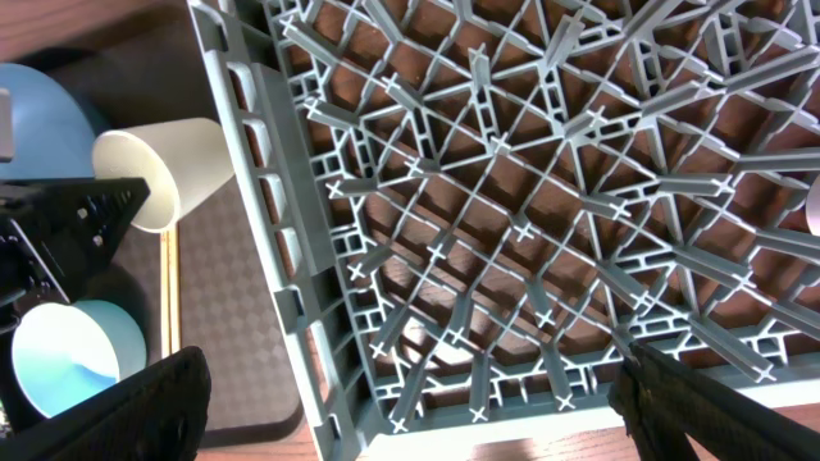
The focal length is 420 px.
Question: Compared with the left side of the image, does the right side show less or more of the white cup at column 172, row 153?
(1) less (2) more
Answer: (1) less

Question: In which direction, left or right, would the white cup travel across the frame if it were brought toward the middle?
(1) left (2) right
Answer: (2) right

